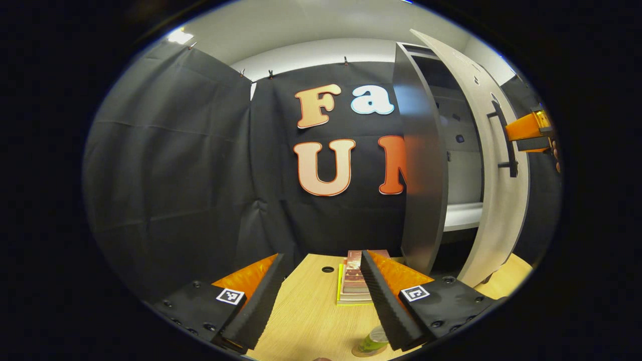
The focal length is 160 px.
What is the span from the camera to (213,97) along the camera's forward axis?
2.063ft

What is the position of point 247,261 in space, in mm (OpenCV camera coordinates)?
(-411, 509, 723)

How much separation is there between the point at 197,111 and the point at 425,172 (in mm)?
998

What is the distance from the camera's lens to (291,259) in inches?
34.72

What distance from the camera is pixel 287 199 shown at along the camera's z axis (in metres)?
0.888

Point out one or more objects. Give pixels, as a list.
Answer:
- white shelf [464, 215]
- cabinet door [501, 210]
- round brown coaster [358, 353]
- table [305, 311]

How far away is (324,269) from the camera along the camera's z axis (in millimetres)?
657

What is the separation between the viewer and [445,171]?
0.269m

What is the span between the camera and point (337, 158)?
79.1 centimetres

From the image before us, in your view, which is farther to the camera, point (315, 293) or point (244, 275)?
point (315, 293)

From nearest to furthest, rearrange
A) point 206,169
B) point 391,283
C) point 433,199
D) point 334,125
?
point 391,283
point 433,199
point 206,169
point 334,125

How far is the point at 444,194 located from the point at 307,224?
0.713 meters

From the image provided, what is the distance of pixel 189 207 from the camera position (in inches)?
20.00

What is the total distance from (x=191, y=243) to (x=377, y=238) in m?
0.899

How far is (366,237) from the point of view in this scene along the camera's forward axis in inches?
29.84

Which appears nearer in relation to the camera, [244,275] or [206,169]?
[244,275]

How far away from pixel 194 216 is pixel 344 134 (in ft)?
2.805

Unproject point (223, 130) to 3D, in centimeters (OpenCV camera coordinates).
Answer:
(-53.1, -32.0, 71.8)
